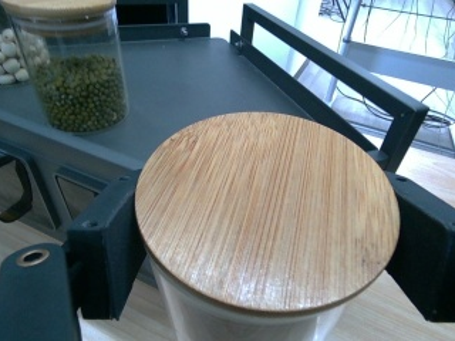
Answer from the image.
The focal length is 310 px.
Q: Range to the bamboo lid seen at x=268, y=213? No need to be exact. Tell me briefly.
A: Depth: 0.07 meters.
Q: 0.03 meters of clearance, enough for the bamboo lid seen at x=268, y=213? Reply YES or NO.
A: NO
